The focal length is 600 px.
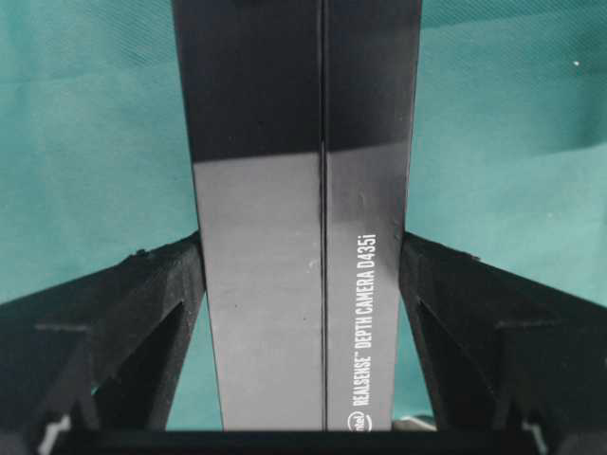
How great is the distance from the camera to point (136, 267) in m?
0.127

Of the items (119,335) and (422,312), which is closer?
(119,335)

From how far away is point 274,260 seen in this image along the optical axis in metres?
0.150

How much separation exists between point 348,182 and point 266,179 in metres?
0.019

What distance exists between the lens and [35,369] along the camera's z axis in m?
0.087

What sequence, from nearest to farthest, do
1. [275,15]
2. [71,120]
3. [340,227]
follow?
[275,15]
[340,227]
[71,120]

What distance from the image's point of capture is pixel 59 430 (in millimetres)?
85

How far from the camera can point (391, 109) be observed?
5.30 inches

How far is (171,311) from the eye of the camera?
13.7 cm

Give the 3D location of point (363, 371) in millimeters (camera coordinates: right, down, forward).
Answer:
(19, 41, 166)

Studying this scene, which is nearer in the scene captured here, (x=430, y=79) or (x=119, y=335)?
(x=119, y=335)

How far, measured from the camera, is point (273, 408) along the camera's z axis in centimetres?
17.0

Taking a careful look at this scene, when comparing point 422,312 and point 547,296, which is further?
point 422,312

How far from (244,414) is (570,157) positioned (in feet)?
0.700

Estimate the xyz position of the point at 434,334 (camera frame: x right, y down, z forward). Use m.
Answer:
(0.032, 0.025, 0.138)

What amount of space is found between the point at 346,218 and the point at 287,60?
41 millimetres

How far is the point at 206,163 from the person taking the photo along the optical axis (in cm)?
13.7

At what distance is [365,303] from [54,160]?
164 mm

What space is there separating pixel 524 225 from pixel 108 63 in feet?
0.708

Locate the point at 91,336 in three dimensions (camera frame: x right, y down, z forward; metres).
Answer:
(-0.031, 0.018, 0.093)

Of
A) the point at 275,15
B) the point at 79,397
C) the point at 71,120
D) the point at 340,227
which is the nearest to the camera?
the point at 79,397

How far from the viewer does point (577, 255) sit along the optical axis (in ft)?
1.077

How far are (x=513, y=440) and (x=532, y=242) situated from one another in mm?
251
